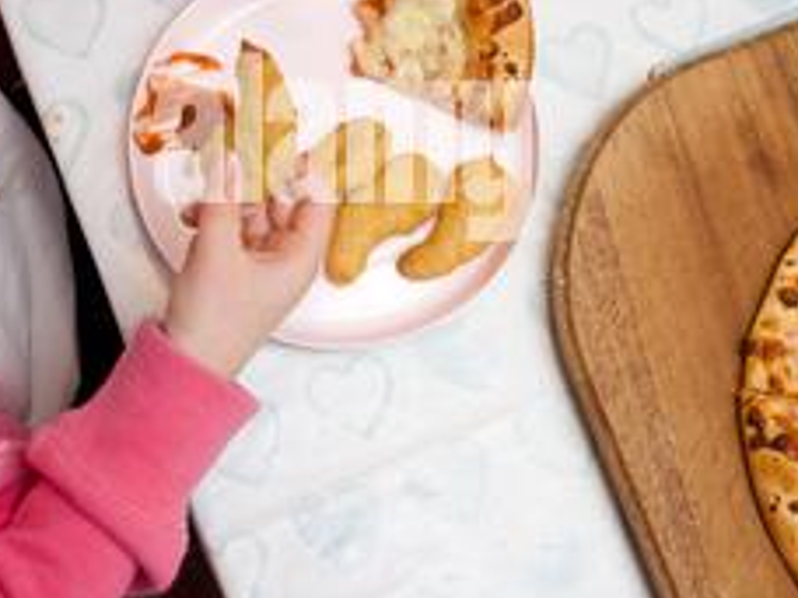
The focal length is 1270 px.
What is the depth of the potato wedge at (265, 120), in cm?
86.0
